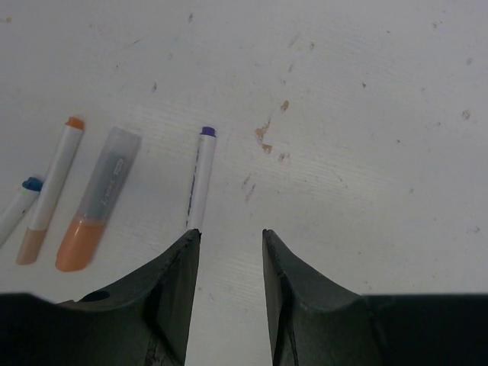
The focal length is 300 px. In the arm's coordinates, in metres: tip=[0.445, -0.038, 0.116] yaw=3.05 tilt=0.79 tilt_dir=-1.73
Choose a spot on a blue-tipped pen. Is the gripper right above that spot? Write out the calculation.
Blue-tipped pen: pixel (17, 204)
Where the gripper would land: (229, 208)
Error right in the picture ≈ -0.163 m
Error up in the picture ≈ 0.006 m
Picture right, in the arm's axes = (cos(yaw), sin(yaw)) = (cos(3.05), sin(3.05)) = (-0.996, 0.091)
Picture up, in the arm's axes = (-sin(yaw), cos(yaw)) = (-0.091, -0.996)
Move = error right * picture right + error up * picture up = -0.163 * (-0.996, 0.091) + 0.006 * (-0.091, -0.996) = (0.162, -0.021) m
Target = tip + move = (0.445, -0.038) + (0.162, -0.021) = (0.607, -0.059) m
Length of the move = sqrt(0.162^2 + (-0.021)^2) = 0.163 m
Lined up (within 0.02 m)? 0.163 >= 0.02, so no
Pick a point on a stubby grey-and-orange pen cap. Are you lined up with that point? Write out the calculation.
Stubby grey-and-orange pen cap: pixel (100, 200)
Where the gripper would land: (229, 208)
Error right in the picture ≈ -0.097 m
Error up in the picture ≈ 0.009 m
Picture right, in the arm's axes = (cos(yaw), sin(yaw)) = (cos(3.05), sin(3.05)) = (-0.996, 0.091)
Picture up, in the arm's axes = (-sin(yaw), cos(yaw)) = (-0.091, -0.996)
Move = error right * picture right + error up * picture up = -0.097 * (-0.996, 0.091) + 0.009 * (-0.091, -0.996) = (0.096, -0.018) m
Target = tip + move = (0.445, -0.038) + (0.096, -0.018) = (0.541, -0.056) m
Length of the move = sqrt(0.096^2 + (-0.018)^2) = 0.098 m
Lined up (within 0.02 m)? 0.098 >= 0.02, so no
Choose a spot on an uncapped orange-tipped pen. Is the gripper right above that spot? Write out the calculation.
Uncapped orange-tipped pen: pixel (49, 191)
Where the gripper would land: (229, 208)
Error right in the picture ≈ -0.139 m
Error up in the picture ≈ 0.015 m
Picture right, in the arm's axes = (cos(yaw), sin(yaw)) = (cos(3.05), sin(3.05)) = (-0.996, 0.091)
Picture up, in the arm's axes = (-sin(yaw), cos(yaw)) = (-0.091, -0.996)
Move = error right * picture right + error up * picture up = -0.139 * (-0.996, 0.091) + 0.015 * (-0.091, -0.996) = (0.137, -0.028) m
Target = tip + move = (0.445, -0.038) + (0.137, -0.028) = (0.582, -0.066) m
Length of the move = sqrt(0.137^2 + (-0.028)^2) = 0.140 m
Lined up (within 0.02 m)? 0.140 >= 0.02, so no
